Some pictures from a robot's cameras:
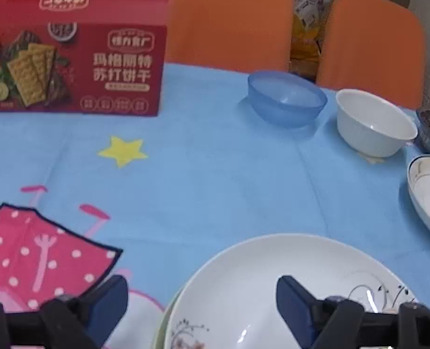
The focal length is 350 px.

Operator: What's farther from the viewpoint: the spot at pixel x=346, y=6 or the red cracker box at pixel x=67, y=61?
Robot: the spot at pixel x=346, y=6
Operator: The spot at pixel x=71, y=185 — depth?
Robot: about 29.2 centimetres
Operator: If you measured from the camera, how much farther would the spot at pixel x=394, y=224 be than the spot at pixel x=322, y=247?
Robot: about 8.8 centimetres
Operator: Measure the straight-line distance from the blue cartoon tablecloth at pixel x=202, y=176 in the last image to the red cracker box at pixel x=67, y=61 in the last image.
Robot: about 19.4 centimetres
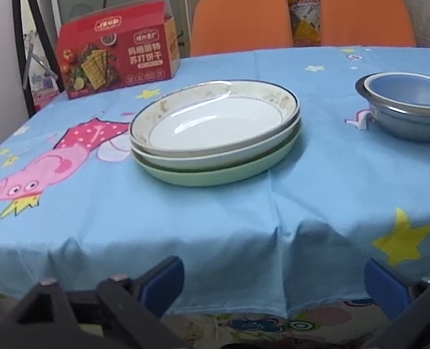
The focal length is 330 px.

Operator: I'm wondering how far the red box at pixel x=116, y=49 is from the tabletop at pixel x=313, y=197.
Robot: about 49.7 centimetres
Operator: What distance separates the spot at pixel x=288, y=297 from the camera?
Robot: about 24.5 centimetres
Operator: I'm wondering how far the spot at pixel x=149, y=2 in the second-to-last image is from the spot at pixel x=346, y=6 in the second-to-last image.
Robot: about 77.9 centimetres
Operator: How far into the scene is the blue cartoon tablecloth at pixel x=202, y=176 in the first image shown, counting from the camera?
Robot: about 33.0 centimetres
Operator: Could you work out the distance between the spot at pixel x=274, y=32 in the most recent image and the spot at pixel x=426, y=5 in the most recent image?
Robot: about 71.8 centimetres
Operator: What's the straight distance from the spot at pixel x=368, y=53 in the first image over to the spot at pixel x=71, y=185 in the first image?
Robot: about 94.7 centimetres
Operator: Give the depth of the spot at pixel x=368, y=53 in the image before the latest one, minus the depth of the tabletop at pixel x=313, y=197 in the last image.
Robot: 68.0 centimetres
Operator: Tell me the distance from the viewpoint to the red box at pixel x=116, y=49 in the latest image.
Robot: about 58.1 centimetres
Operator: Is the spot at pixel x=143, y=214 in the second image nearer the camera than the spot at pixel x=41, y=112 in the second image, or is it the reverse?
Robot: the spot at pixel x=143, y=214 in the second image
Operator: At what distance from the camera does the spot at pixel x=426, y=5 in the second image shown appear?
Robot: about 105.7 centimetres
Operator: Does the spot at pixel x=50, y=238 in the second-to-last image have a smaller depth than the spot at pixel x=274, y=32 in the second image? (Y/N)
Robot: Y
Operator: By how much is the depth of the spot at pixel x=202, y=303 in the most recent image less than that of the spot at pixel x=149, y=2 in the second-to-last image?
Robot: 7.6 centimetres
